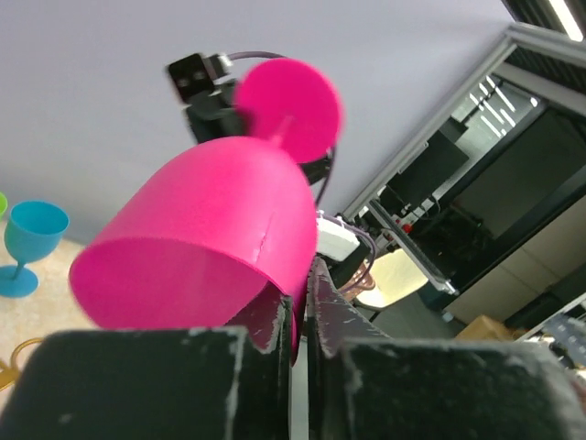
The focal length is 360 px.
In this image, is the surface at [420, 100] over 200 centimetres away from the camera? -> No
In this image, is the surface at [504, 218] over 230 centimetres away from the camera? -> Yes
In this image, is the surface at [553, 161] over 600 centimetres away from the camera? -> No
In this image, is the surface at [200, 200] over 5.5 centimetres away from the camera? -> Yes
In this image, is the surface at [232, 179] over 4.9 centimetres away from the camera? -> Yes
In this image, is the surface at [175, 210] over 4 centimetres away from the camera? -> Yes
